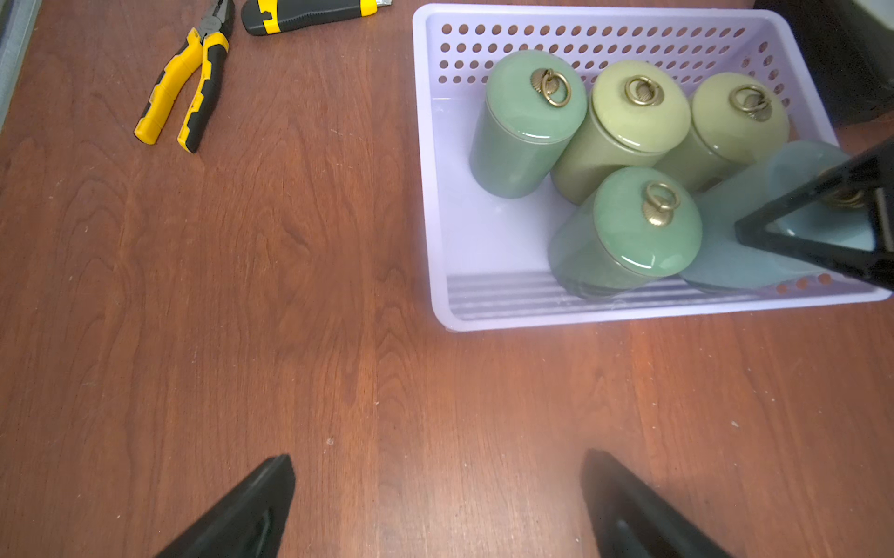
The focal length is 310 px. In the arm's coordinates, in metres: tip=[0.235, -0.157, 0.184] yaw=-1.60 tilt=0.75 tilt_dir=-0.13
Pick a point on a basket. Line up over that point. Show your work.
Basket: pixel (495, 287)
Where the gripper would land: (421, 410)
Offset right in the picture ≈ 0.067 m
Offset up in the picture ≈ 0.100 m
Picture right, in the arm's axes = (cos(yaw), sin(yaw)) = (cos(-1.60), sin(-1.60)) = (-0.029, -1.000)
Picture up, in the arm's axes = (-sin(yaw), cos(yaw)) = (1.000, -0.029)
Move = offset right * picture right + offset up * picture up = 0.067 * (-0.029, -1.000) + 0.100 * (1.000, -0.029) = (0.098, -0.070) m
New position = tip + move = (0.235, -0.157) + (0.098, -0.070) = (0.333, -0.227) m
Distance to move = sqrt(0.098^2 + (-0.070)^2) = 0.120 m
Lined up before moving (within 0.02 m)? 0.120 >= 0.02, so no
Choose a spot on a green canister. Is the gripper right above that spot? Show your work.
Green canister: pixel (532, 115)
Where the gripper would land: (421, 410)
Offset right in the picture ≈ 0.077 m
Offset up in the picture ≈ 0.200 m
Picture right, in the arm's axes = (cos(yaw), sin(yaw)) = (cos(-1.60), sin(-1.60)) = (-0.029, -1.000)
Picture up, in the arm's axes = (-sin(yaw), cos(yaw)) = (1.000, -0.029)
Move = offset right * picture right + offset up * picture up = 0.077 * (-0.029, -1.000) + 0.200 * (1.000, -0.029) = (0.198, -0.083) m
New position = tip + move = (0.235, -0.157) + (0.198, -0.083) = (0.433, -0.240) m
Distance to move = sqrt(0.198^2 + (-0.083)^2) = 0.215 m
Lined up (within 0.02 m)? 0.215 >= 0.02, so no
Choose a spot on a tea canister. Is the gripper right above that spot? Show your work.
Tea canister: pixel (638, 119)
Where the gripper would land: (421, 410)
Offset right in the picture ≈ 0.157 m
Offset up in the picture ≈ 0.199 m
Picture right, in the arm's axes = (cos(yaw), sin(yaw)) = (cos(-1.60), sin(-1.60)) = (-0.029, -1.000)
Picture up, in the arm's axes = (-sin(yaw), cos(yaw)) = (1.000, -0.029)
Move = offset right * picture right + offset up * picture up = 0.157 * (-0.029, -1.000) + 0.199 * (1.000, -0.029) = (0.194, -0.163) m
New position = tip + move = (0.235, -0.157) + (0.194, -0.163) = (0.429, -0.320) m
Distance to move = sqrt(0.194^2 + (-0.163)^2) = 0.253 m
Lined up (within 0.02 m)? 0.253 >= 0.02, so no
